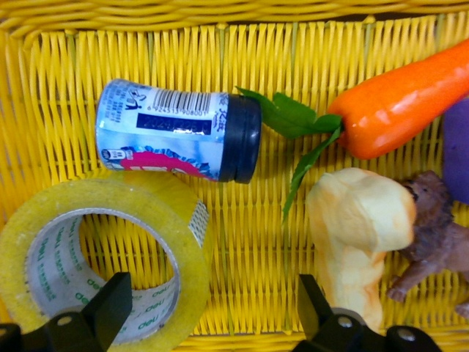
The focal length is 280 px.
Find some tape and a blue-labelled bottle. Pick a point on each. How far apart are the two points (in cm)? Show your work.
Tape: at (102, 253), depth: about 20.1 cm
Blue-labelled bottle: at (179, 131), depth: about 13.4 cm
Gap in the image plane: about 10.2 cm
Depth gap = 20.1 - 13.4 = 6.7 cm
Total distance = sqrt(gap in the image plane^2 + depth gap^2) = sqrt(10.2^2 + 6.7^2) = 12.2 cm
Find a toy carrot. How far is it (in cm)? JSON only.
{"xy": [399, 103], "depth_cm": 14.5}
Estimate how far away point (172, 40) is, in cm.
16.7
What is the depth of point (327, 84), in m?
0.18
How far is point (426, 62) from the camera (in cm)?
15.2
